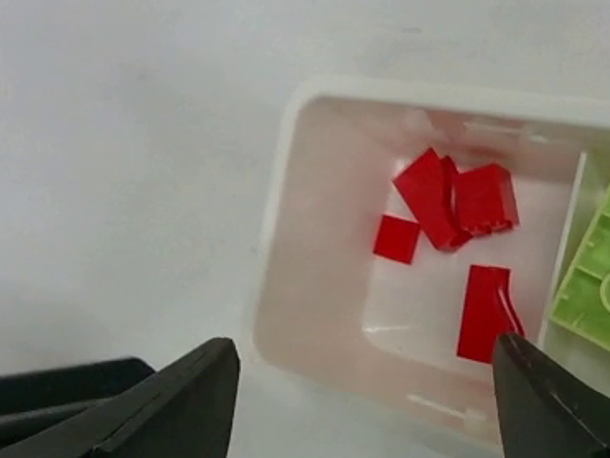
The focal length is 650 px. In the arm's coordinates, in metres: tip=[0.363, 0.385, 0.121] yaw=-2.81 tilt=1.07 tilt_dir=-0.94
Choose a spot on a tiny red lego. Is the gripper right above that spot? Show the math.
Tiny red lego: pixel (485, 201)
Where the gripper would land: (504, 345)
Error right in the picture ≈ 0.004 m
Error up in the picture ≈ 0.047 m
Picture right, in the arm's axes = (cos(yaw), sin(yaw)) = (cos(-2.81), sin(-2.81)) = (-0.946, -0.326)
Picture up, in the arm's axes = (-sin(yaw), cos(yaw)) = (0.326, -0.946)
Move = error right × picture right + error up × picture up = 0.004 × (-0.946, -0.326) + 0.047 × (0.326, -0.946) = (0.012, -0.046) m
Target = tip + move = (0.363, 0.385) + (0.012, -0.046) = (0.375, 0.339) m
Length of the move = √(0.012² + (-0.046)²) = 0.048 m
Lined up (within 0.02 m)? 0.048 ≥ 0.02, so no
